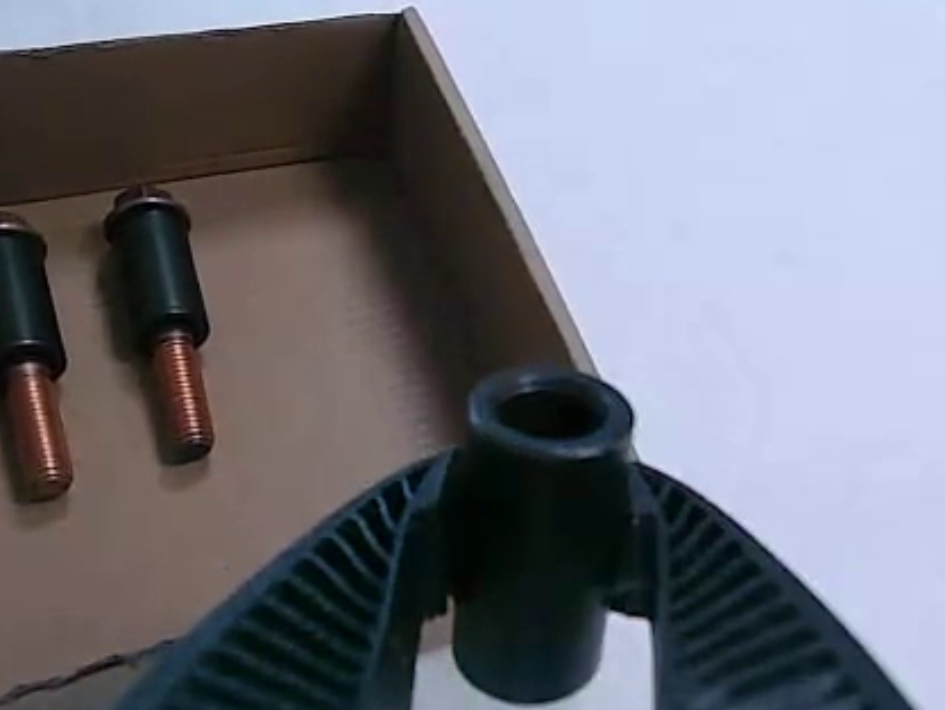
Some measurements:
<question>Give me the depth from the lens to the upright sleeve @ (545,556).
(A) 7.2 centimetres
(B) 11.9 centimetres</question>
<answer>B</answer>
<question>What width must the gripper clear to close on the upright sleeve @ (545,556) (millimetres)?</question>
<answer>22 millimetres.</answer>
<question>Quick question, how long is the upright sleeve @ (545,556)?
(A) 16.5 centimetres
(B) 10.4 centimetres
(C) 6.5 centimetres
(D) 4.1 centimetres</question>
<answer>D</answer>
